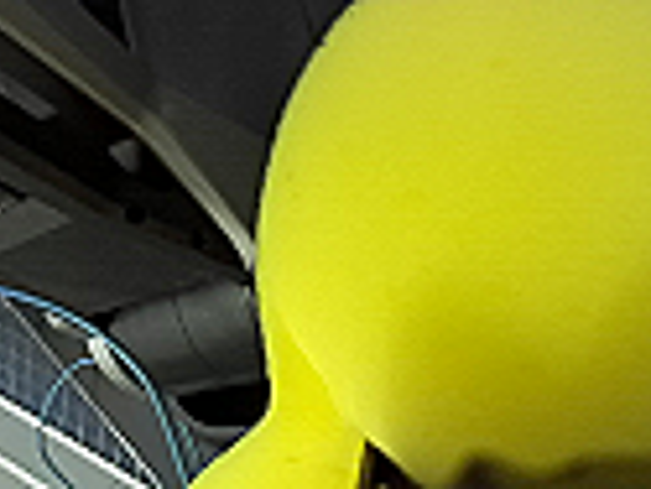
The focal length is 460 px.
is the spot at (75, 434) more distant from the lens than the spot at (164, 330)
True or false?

true

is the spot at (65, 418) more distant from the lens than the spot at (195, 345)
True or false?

true

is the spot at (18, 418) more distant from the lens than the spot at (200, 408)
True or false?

true

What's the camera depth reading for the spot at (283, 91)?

13.3 inches

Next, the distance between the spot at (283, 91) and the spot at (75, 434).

39.8 inches

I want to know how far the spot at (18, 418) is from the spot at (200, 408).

37.4 inches

